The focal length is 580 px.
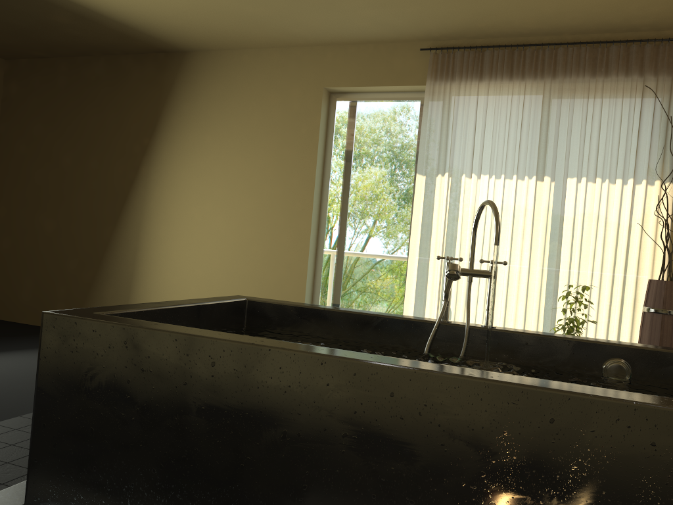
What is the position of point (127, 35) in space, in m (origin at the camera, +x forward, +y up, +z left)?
(4.97, 1.77, 1.78)

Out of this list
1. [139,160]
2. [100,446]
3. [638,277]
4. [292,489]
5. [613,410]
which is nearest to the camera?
[613,410]

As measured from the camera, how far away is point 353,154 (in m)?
4.86

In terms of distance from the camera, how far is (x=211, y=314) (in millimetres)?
2209

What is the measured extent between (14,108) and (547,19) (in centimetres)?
513

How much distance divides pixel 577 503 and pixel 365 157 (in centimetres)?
391

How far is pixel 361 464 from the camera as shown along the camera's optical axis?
49.5 inches

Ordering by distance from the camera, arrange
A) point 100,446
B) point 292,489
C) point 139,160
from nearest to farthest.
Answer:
point 292,489 → point 100,446 → point 139,160

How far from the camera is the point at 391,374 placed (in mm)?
1243

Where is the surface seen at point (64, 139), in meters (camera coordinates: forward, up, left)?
(5.71, 1.02, 2.67)

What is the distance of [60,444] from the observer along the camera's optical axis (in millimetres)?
1539

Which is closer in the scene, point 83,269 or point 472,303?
point 472,303

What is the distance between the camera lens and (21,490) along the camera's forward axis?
6.50ft

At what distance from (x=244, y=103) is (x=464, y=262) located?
2.33m

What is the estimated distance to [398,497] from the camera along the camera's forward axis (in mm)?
1226

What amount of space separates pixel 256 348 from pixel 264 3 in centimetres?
334

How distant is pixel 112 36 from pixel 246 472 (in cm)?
467

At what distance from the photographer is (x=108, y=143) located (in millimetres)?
5524

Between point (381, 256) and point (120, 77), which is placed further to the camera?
point (120, 77)

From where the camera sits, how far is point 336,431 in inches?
50.4

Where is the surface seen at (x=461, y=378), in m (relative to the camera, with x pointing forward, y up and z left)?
(1.19, -0.28, -0.25)

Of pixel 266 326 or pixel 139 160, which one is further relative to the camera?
pixel 139 160

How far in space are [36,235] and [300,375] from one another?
5338mm
